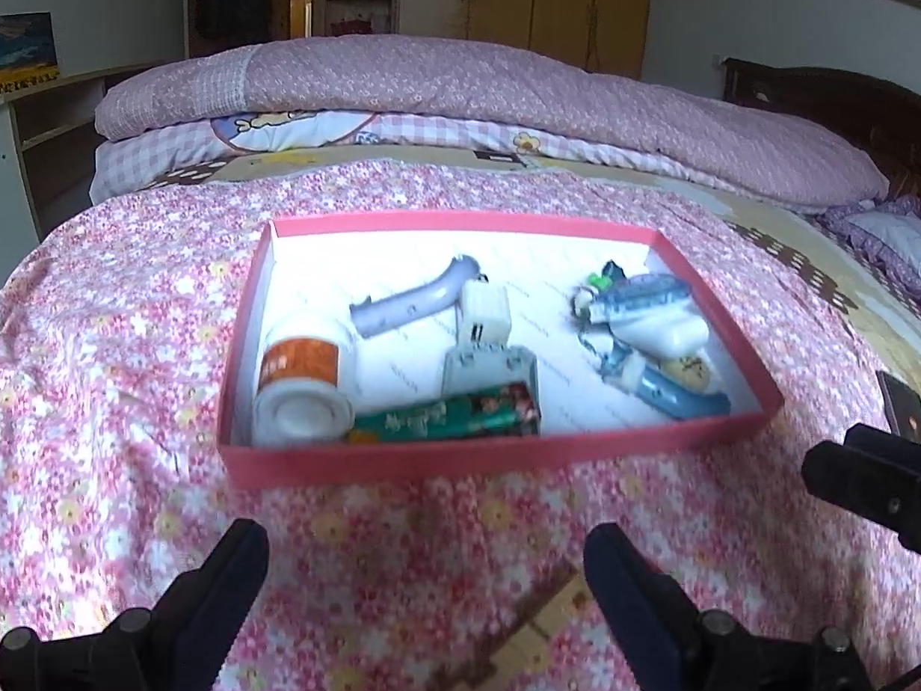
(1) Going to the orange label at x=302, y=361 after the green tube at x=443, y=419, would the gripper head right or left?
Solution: Left.
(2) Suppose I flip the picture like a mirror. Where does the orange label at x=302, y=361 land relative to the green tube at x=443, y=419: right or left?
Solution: Right.
